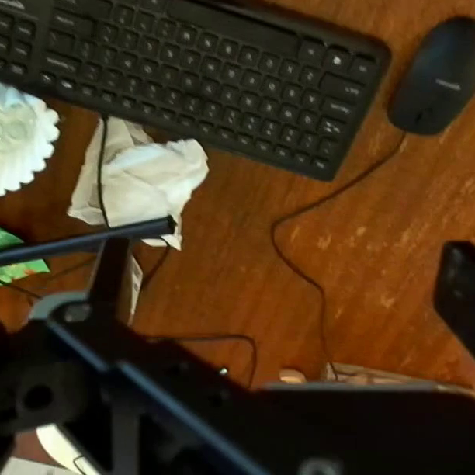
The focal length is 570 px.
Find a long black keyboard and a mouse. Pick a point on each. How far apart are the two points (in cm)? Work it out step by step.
Long black keyboard: at (24, 8), depth ~ 48.7 cm
Mouse: at (438, 88), depth ~ 48.0 cm
Offset across the image ~ 35.7 cm
Depth offset = 48.7 - 48.0 = 0.7 cm
Distance = sqrt(offset across the image**2 + depth offset**2) = sqrt(35.7**2 + 0.7**2) = 35.7 cm
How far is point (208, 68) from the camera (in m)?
0.500
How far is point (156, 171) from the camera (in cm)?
56.2
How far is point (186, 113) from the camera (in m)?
0.522
